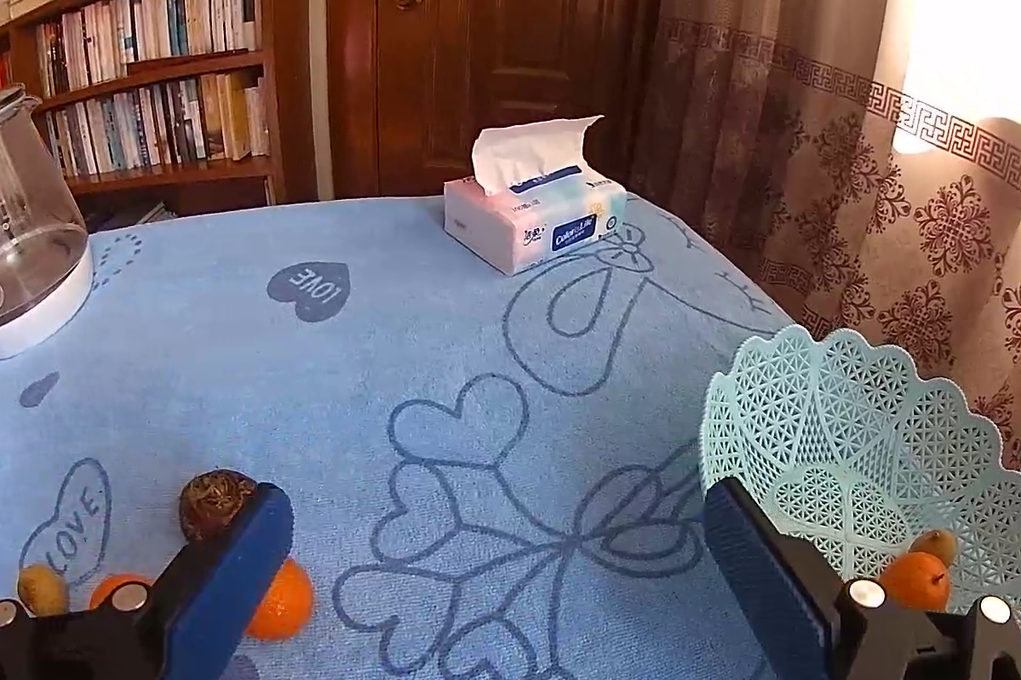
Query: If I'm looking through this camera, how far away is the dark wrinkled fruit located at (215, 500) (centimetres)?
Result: Looks like 19.7 cm.
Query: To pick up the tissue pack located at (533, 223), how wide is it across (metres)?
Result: Roughly 0.133 m.
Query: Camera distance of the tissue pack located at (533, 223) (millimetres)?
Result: The camera is 373 mm from the tissue pack located at (533, 223).
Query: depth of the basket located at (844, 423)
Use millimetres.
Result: The basket located at (844, 423) sits about 259 mm away.
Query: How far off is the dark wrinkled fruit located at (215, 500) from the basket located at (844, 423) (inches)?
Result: ~13.2 in
